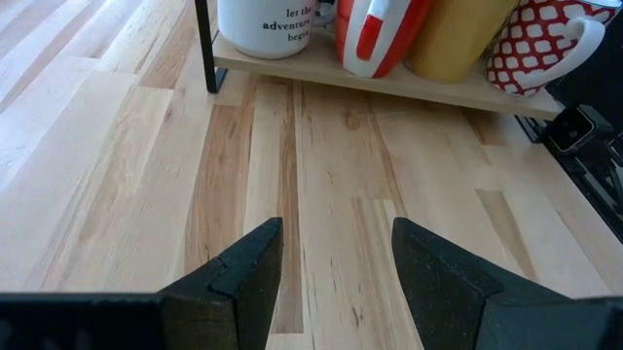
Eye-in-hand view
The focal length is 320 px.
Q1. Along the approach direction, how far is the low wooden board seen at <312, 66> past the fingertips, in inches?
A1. 10.3 inches.

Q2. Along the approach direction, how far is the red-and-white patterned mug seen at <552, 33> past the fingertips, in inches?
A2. 9.4 inches.

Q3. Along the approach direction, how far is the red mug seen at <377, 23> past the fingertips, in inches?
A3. 8.2 inches.

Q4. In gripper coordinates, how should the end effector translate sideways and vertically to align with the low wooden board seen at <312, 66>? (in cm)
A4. 1.2 centimeters left, 5.2 centimeters up.

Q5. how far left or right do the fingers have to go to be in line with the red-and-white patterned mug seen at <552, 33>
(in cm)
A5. 22.3 centimeters right.

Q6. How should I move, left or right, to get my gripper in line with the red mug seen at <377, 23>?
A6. Right.

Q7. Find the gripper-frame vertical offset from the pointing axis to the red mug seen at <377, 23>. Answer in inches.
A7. 3.5 inches up.

